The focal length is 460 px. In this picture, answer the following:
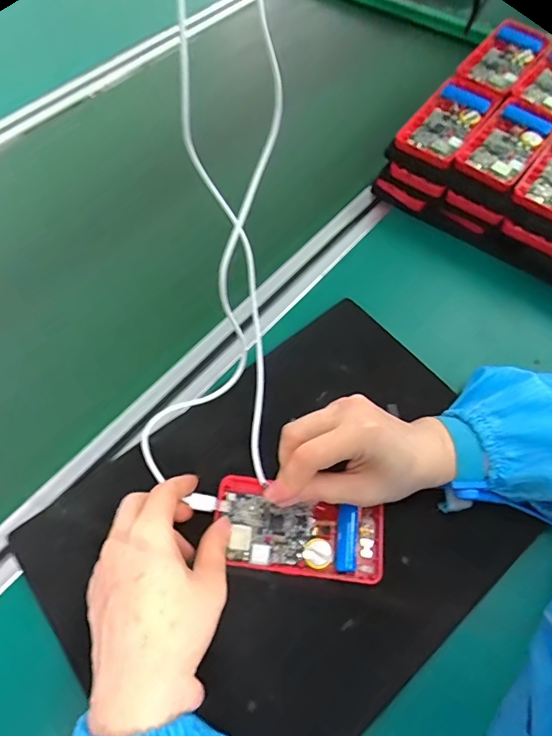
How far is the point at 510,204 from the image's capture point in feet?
1.449

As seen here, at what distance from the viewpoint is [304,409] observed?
16.46 inches

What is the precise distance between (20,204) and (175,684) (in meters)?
0.535

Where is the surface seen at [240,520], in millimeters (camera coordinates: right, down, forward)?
(-26, 112, 337)

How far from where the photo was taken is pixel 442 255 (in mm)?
498

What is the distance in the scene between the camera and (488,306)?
484 millimetres

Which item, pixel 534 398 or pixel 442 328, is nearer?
pixel 534 398

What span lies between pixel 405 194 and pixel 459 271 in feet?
0.330

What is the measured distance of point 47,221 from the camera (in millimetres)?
545

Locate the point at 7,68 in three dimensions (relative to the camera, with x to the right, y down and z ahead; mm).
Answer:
(-619, -690, 1057)

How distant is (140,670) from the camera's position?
0.740 ft

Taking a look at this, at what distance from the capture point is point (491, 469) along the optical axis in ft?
1.055

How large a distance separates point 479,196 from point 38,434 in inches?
22.09

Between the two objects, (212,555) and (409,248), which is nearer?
(212,555)

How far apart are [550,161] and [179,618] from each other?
501 mm

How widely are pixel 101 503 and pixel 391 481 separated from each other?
0.228 metres

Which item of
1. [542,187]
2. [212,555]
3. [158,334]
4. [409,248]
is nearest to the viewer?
[212,555]

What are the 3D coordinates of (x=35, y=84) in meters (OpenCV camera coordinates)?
(-0.563, -0.661, 1.072)

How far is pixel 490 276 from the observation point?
476 millimetres

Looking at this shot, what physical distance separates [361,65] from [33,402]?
735 mm

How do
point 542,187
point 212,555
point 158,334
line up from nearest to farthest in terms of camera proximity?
point 212,555
point 542,187
point 158,334

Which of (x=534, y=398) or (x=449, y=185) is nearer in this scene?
(x=534, y=398)

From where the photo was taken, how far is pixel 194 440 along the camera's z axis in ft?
1.216
